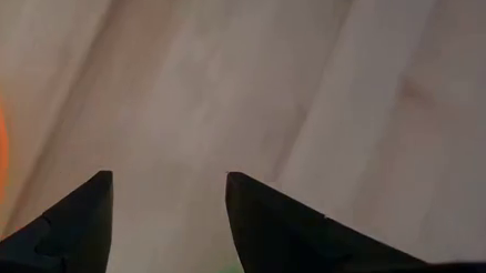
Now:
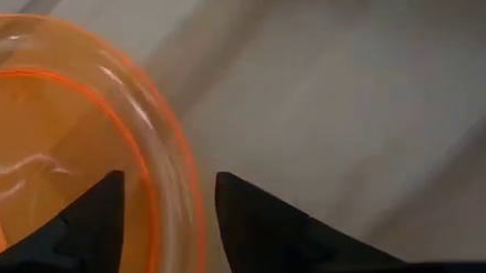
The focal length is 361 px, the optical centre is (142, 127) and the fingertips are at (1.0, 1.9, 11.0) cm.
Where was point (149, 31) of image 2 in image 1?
out of view
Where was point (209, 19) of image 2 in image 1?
out of view
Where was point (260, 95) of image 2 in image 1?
[6, 25]
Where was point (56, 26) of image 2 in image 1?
out of view
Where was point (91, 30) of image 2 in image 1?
out of view
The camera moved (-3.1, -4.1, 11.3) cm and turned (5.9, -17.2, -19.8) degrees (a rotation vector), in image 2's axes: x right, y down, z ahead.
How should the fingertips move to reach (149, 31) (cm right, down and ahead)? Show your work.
Same point in image 1: out of view, so can't triangulate
Depth by eye ≈ 12.6 cm
Right of the camera = (x − centre x) × depth / focal length = (149 − 142) × 12.6 / 361 = 0.2 cm
Down from the camera = (y − centre y) × depth / focal length = (31 − 127) × 12.6 / 361 = -3.4 cm
Offset = (right, down, depth) − fingertips = (0.2, -3.4, 12.6) − (1.0, 1.9, 11.0) = (-0.8, -5.3, 1.6) cm
If I closed now, would that point be between the fingertips? no
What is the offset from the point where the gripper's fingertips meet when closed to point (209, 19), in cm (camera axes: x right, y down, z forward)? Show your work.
Same point in image 1: out of view, so can't triangulate
Depth by eye ≈ 12.3 cm
Right of the camera = (x − centre x) × depth / focal length = (209 − 142) × 12.3 / 361 = 2.3 cm
Down from the camera = (y − centre y) × depth / focal length = (19 − 127) × 12.3 / 361 = -3.7 cm
Offset = (right, down, depth) − fingertips = (2.3, -3.7, 12.3) − (1.0, 1.9, 11.0) = (1.3, -5.6, 1.3) cm
If I closed now, would that point be between the fingertips? no
